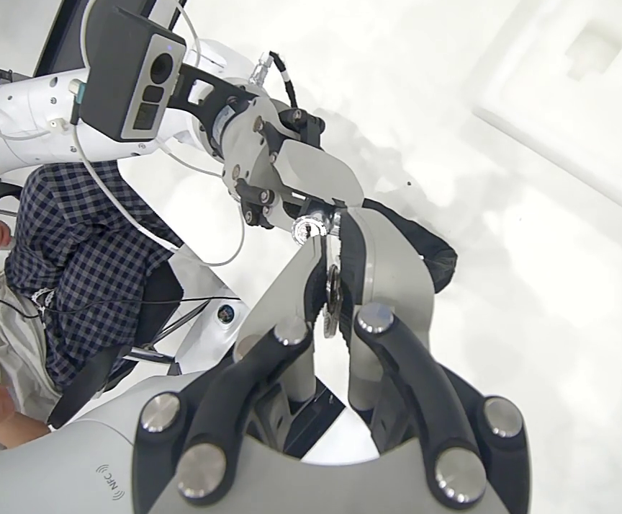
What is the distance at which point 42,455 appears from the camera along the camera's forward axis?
1.164 feet

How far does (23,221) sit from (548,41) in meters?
0.94

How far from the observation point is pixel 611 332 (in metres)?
0.34

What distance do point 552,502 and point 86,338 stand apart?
0.88 metres

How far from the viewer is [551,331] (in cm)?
37.0

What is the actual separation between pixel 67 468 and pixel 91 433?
5.0 cm

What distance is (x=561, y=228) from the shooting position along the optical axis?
353 millimetres

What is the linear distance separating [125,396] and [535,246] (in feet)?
1.74

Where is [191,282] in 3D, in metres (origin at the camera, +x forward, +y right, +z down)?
(0.902, -0.303, 0.066)

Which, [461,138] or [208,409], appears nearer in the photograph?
[208,409]

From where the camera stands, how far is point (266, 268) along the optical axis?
0.53 metres

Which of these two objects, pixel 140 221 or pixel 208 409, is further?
pixel 140 221

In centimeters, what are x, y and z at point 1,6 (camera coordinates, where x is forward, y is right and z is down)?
(189.9, -180.6, -143.7)

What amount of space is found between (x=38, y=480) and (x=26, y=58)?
230.4 centimetres

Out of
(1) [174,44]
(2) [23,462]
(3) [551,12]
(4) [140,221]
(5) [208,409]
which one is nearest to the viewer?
(5) [208,409]

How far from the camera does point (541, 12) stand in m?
0.30

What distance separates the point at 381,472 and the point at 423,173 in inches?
15.63

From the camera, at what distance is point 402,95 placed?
410 mm

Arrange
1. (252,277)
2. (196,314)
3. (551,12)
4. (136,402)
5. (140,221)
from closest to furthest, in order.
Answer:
(551,12), (136,402), (252,277), (140,221), (196,314)

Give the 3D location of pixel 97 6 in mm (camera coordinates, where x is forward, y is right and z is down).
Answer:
(951, -615, -711)

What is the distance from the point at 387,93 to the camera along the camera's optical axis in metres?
0.42

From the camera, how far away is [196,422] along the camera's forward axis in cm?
7.1

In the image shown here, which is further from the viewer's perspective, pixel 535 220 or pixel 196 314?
pixel 196 314
